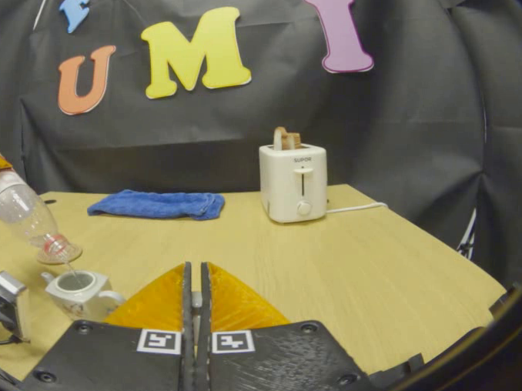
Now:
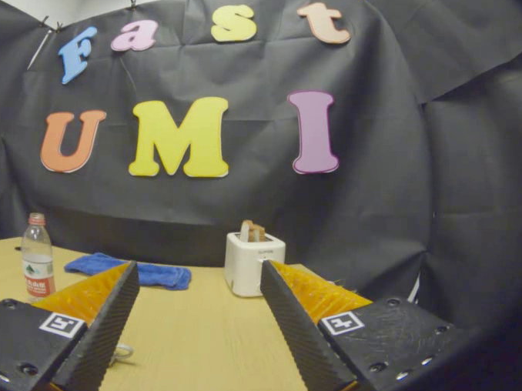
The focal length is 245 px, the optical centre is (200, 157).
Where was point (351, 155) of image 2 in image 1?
[385, 56]
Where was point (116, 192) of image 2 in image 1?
[137, 120]
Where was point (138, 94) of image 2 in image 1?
[144, 20]
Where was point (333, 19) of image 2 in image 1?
out of view
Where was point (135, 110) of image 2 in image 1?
[143, 35]
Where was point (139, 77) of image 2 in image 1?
[142, 6]
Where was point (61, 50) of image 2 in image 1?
[61, 6]
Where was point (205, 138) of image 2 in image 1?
[221, 46]
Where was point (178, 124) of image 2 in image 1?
[189, 38]
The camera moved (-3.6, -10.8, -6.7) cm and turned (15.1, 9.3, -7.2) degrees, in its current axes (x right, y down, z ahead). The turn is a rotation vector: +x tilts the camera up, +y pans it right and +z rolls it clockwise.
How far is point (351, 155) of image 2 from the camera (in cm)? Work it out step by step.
Match in image 1: (385, 56)
Lens distortion: too large to triangulate
Depth ≈ 67.7 cm
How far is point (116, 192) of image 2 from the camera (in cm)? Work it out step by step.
Match in image 1: (137, 120)
Lens distortion: too large to triangulate
Depth ≈ 84.5 cm
